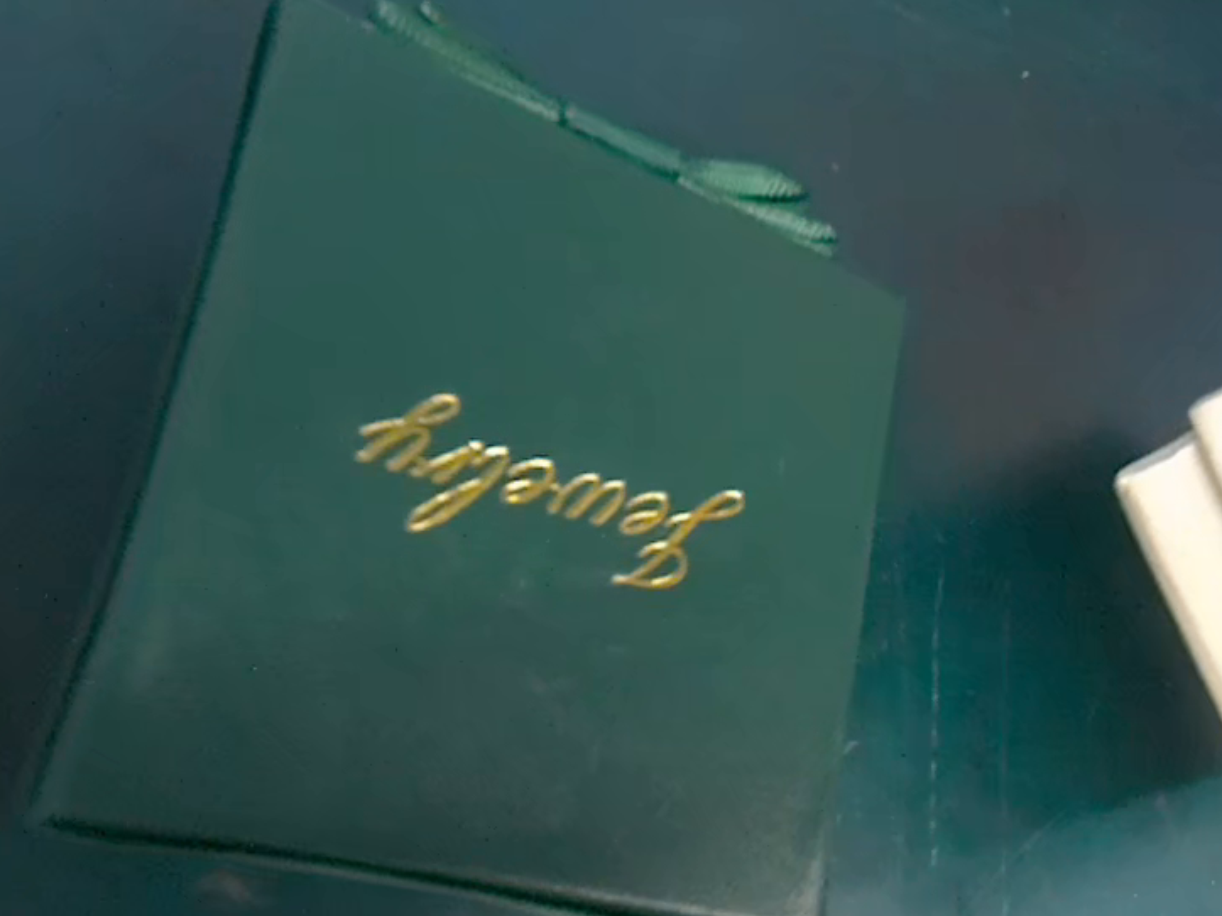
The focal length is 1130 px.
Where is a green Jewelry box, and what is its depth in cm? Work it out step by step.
Location: (475, 634)
Edge pixels: (423, 881), (549, 98)
Apparent size = √((549 - 423)² + (881 - 98)²) = 793 px
True size ≈ 8.3 cm
Distance from the camera = focal length · true size / apparent size = 1130 · 8.3 / 793 = 11.8 cm
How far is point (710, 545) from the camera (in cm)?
13.6
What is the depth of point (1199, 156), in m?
0.240
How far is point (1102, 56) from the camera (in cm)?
22.9
